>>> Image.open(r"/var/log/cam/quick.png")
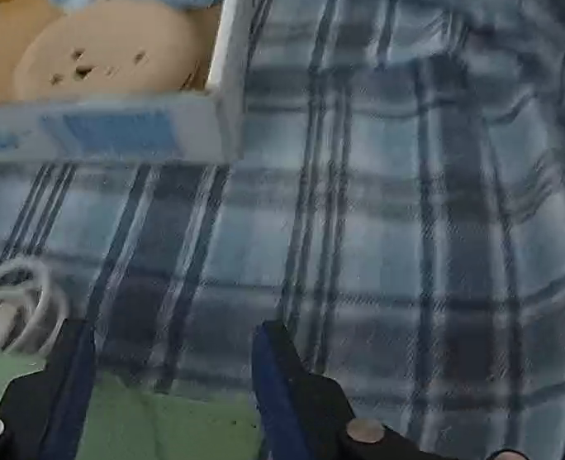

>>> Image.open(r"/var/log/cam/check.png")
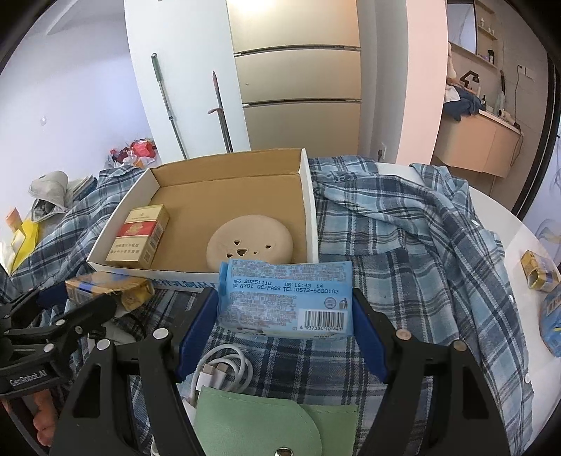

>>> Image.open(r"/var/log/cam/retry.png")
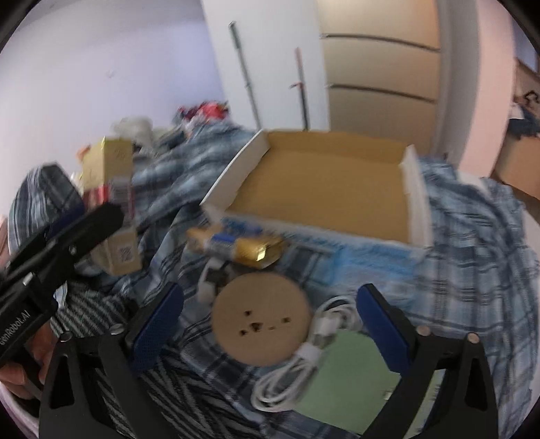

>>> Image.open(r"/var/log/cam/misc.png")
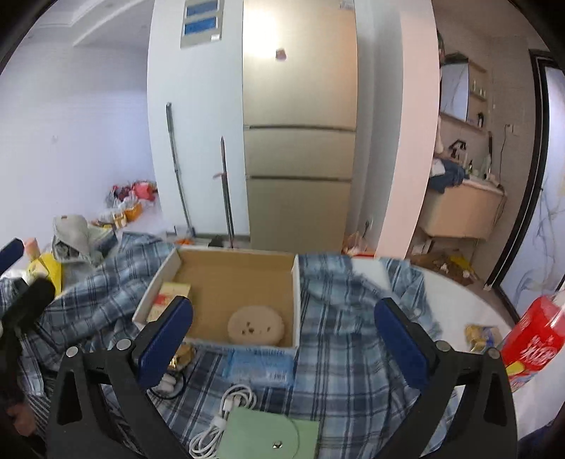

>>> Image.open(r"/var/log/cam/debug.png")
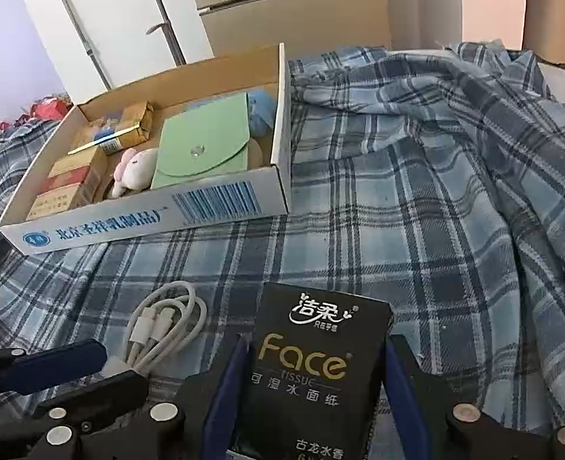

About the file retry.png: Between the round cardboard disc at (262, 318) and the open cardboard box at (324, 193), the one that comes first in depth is the round cardboard disc.
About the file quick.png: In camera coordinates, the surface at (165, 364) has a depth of 143 mm.
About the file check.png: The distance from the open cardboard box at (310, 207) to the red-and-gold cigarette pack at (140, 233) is 185 mm.
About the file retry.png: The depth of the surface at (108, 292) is 187 mm.
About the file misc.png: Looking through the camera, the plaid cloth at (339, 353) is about 260 mm away.
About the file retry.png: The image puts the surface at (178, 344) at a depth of 144 mm.
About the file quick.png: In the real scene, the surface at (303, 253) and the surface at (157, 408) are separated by 68 mm, point to point.
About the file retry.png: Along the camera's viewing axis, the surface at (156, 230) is 256 mm out.
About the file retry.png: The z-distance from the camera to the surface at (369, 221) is 218 mm.
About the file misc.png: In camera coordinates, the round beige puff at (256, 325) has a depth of 286 mm.
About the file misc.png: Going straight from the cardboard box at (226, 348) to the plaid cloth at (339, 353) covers 152 mm.
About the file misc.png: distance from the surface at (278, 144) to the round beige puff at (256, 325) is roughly 835 mm
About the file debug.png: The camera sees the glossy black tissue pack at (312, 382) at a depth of 105 mm.
